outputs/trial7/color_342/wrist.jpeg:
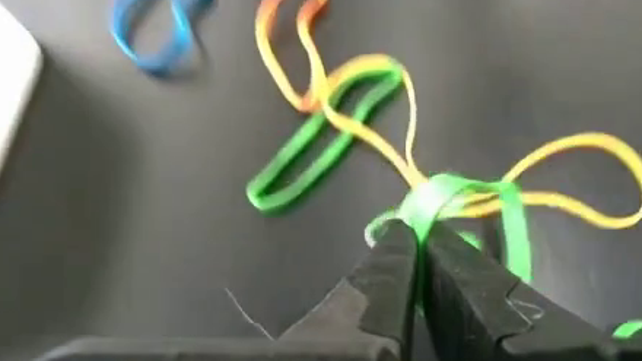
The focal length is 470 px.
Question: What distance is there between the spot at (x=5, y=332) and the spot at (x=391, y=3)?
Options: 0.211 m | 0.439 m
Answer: 0.211 m

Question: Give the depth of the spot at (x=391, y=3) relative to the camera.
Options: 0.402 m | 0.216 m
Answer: 0.216 m

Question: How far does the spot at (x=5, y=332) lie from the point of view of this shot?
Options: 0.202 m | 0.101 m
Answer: 0.202 m

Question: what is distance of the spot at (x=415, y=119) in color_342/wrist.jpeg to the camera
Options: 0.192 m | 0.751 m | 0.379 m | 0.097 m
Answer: 0.192 m

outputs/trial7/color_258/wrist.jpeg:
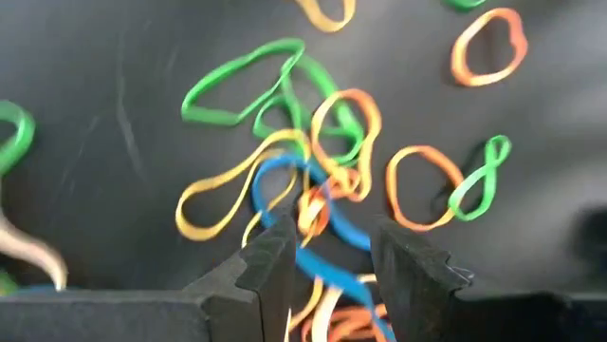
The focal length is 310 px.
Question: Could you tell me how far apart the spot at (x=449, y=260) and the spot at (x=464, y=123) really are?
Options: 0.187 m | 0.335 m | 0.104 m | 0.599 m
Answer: 0.187 m

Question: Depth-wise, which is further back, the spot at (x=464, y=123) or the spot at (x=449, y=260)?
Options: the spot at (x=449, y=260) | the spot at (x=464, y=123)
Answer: the spot at (x=464, y=123)

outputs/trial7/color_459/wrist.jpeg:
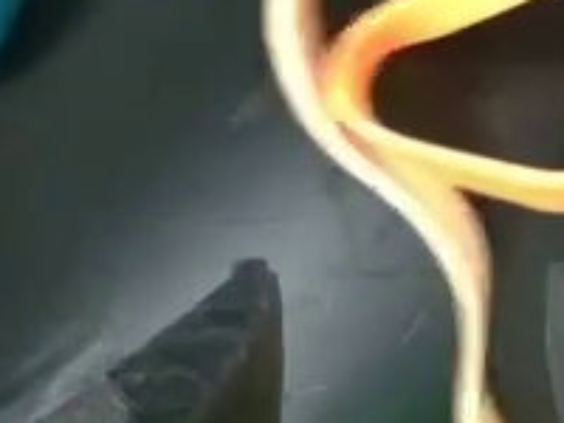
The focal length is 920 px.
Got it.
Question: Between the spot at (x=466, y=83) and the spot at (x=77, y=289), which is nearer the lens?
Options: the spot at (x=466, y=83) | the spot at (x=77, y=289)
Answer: the spot at (x=466, y=83)

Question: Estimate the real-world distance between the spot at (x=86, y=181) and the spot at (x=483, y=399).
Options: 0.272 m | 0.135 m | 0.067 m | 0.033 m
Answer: 0.067 m

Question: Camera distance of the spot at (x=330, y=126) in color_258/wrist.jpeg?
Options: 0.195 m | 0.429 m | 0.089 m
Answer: 0.195 m

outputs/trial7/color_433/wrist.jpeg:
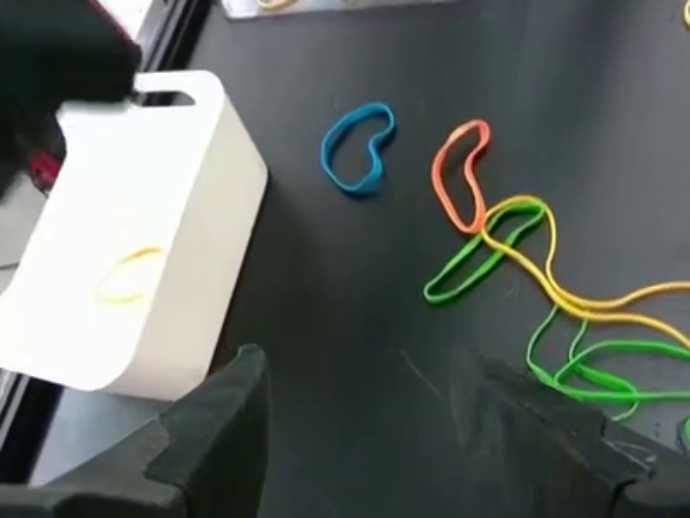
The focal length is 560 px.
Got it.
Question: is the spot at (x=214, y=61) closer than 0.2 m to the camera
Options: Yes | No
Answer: No

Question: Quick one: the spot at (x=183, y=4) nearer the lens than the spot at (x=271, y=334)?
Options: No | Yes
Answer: No

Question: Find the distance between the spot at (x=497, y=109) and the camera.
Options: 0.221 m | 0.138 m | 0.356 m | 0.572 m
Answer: 0.356 m

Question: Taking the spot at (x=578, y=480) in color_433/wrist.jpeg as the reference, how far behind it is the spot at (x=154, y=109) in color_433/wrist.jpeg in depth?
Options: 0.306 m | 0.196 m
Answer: 0.306 m

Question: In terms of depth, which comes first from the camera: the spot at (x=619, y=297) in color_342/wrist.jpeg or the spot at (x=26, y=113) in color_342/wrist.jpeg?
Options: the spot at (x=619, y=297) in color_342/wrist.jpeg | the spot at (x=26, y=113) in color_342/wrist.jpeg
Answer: the spot at (x=619, y=297) in color_342/wrist.jpeg

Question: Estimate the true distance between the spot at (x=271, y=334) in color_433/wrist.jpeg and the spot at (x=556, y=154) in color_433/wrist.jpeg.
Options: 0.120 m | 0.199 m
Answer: 0.199 m

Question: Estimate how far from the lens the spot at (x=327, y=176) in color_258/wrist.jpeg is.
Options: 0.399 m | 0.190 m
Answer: 0.190 m

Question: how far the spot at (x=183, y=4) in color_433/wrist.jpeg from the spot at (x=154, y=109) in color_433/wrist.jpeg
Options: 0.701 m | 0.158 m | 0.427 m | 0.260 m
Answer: 0.158 m

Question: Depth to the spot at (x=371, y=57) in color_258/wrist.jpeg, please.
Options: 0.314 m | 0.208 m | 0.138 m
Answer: 0.208 m

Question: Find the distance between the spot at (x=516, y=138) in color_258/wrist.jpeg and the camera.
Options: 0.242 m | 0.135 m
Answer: 0.242 m

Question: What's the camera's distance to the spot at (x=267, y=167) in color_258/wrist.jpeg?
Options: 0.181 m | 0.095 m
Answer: 0.181 m

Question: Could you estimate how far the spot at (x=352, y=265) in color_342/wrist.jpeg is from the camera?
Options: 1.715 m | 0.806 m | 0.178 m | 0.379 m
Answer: 0.178 m

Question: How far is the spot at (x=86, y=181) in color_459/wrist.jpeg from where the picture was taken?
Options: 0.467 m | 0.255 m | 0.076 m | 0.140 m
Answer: 0.140 m

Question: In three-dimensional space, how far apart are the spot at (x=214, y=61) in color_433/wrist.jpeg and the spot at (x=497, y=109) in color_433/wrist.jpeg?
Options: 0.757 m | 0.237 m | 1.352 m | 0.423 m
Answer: 0.237 m

